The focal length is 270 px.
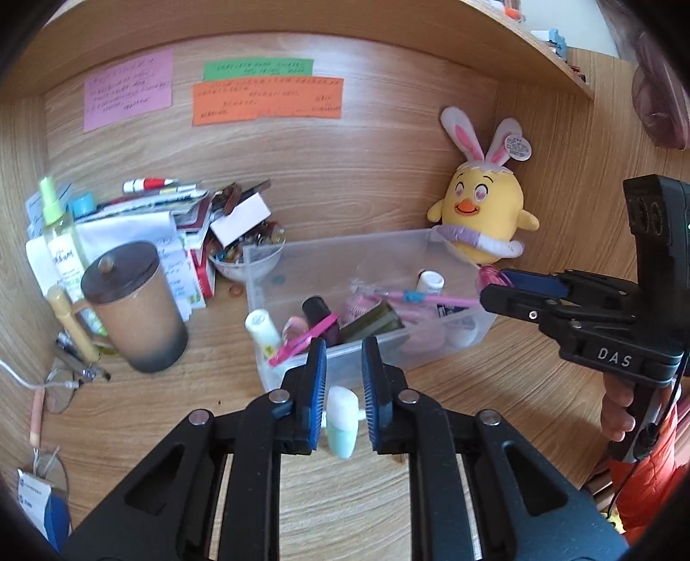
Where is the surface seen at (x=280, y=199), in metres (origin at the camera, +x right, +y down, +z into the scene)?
(-0.097, -0.121, 0.378)

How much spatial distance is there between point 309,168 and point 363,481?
38.8cm

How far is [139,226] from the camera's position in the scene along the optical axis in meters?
0.192

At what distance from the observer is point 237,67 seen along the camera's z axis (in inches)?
9.42

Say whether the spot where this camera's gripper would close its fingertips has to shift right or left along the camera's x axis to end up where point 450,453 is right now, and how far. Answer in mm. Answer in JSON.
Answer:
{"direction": "right", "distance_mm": 27}

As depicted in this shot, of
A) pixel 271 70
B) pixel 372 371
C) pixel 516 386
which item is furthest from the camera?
pixel 271 70

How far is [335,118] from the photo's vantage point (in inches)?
13.16

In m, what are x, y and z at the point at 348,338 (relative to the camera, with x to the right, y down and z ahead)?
(0.003, 0.049, 0.217)

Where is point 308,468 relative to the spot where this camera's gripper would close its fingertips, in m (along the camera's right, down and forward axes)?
(-0.029, 0.115, 0.041)

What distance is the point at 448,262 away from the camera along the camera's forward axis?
338 millimetres

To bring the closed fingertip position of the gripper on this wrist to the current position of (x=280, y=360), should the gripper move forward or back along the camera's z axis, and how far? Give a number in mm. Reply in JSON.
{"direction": "forward", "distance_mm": 31}

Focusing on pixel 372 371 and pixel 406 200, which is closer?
pixel 372 371

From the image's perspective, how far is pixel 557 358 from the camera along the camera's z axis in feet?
0.871

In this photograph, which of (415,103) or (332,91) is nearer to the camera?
(332,91)

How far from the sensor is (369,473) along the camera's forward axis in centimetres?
17.0

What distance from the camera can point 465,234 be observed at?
1.207 feet

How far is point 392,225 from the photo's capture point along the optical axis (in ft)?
1.577

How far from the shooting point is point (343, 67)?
0.942 ft

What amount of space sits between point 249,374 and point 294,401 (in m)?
0.188

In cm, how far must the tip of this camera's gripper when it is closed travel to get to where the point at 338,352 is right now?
5.4

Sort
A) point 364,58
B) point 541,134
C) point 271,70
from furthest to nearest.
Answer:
point 541,134, point 364,58, point 271,70

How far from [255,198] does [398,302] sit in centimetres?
20.7

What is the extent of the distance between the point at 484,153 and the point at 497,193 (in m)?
0.162

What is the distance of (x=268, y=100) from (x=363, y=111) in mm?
141

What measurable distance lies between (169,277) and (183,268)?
23 millimetres

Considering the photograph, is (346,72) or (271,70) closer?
(271,70)

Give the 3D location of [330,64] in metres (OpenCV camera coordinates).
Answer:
(-0.020, -0.299, 0.278)
